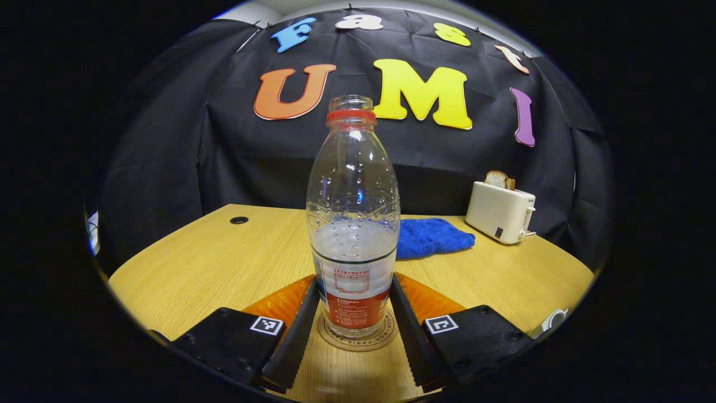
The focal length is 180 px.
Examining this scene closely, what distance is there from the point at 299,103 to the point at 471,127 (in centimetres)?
53.3

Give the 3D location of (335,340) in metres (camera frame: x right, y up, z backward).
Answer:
(-0.020, -0.138, -0.117)

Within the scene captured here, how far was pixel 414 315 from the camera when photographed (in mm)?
78

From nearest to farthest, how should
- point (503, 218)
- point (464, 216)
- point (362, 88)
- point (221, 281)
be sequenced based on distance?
point (221, 281) → point (503, 218) → point (362, 88) → point (464, 216)

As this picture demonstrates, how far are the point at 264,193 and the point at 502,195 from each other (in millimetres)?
677

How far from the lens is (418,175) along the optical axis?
47.0 cm

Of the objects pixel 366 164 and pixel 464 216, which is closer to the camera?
pixel 366 164

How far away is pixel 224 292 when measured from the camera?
0.15 m

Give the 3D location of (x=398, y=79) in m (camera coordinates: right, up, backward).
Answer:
(0.122, 0.424, -0.395)

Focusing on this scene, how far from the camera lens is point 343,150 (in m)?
0.09

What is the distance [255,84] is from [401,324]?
2.551 ft

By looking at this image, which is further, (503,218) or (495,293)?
(503,218)

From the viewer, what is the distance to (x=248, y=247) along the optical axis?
10.68 inches

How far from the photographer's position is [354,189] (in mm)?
87

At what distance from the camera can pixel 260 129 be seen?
1.486 feet

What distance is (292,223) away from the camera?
40.9 cm

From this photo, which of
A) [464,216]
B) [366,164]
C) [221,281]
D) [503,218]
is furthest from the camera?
[464,216]

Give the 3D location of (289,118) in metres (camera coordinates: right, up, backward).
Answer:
(-0.201, 0.294, -0.444)

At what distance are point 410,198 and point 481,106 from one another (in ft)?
1.47

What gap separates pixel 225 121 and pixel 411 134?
63.3 centimetres

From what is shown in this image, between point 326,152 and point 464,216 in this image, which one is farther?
point 464,216

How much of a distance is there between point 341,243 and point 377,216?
0.03 metres

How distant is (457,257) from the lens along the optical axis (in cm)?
28.2
